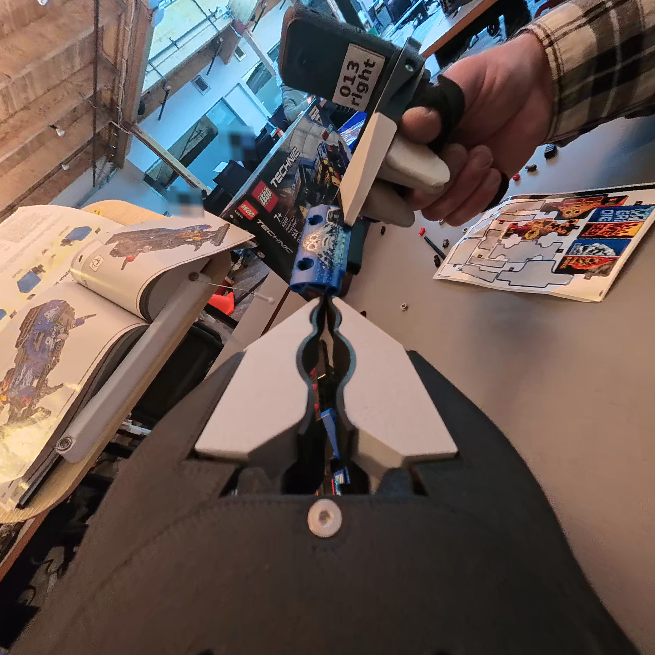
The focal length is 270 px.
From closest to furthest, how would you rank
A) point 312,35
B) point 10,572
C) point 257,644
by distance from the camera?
point 257,644 < point 312,35 < point 10,572

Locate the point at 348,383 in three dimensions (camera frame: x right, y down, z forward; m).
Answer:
(0.006, 0.017, 0.082)

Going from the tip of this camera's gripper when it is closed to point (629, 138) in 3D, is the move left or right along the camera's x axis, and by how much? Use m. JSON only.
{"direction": "right", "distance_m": 0.267}

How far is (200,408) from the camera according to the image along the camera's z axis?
0.245 feet

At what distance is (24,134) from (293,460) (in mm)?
6690

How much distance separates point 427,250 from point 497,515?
0.335 m

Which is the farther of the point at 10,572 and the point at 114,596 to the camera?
the point at 10,572

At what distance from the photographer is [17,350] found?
26.4 centimetres

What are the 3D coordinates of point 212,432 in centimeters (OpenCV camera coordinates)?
(-2.9, 2.6, 6.8)

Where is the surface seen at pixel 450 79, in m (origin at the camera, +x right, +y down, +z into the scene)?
(0.070, -0.142, 0.157)

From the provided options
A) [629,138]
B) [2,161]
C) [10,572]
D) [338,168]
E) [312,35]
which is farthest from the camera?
[2,161]

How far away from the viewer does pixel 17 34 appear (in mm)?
3192

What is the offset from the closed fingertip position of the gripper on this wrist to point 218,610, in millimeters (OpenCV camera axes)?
(-16, 56, -112)

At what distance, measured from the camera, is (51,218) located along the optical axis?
0.378m

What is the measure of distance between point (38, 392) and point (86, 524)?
2404 millimetres

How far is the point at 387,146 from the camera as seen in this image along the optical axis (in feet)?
0.497

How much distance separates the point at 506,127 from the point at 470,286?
5.00 inches

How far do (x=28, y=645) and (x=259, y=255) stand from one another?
0.385 m

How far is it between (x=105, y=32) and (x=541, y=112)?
677.8cm

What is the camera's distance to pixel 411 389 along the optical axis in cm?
8.0

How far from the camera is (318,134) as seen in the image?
43.0 centimetres

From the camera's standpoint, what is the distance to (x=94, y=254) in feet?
0.974

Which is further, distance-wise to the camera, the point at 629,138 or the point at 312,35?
the point at 629,138

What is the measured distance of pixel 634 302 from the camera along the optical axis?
0.176 metres

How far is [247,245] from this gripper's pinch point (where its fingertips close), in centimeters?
22.6

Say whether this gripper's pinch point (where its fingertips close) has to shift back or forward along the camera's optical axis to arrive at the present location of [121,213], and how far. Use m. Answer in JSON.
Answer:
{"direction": "forward", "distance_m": 0.225}

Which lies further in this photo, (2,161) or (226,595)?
(2,161)
